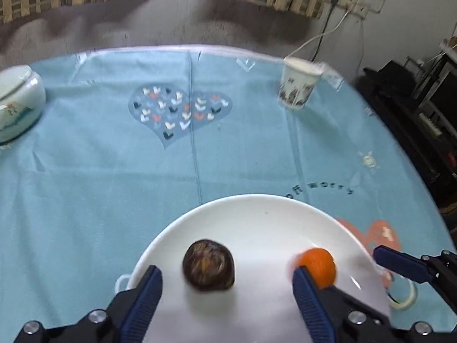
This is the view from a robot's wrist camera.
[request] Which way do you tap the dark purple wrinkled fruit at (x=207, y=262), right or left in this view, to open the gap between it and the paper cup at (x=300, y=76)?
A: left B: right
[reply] A
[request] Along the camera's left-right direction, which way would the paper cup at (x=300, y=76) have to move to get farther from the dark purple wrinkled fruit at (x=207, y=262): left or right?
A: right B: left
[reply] A
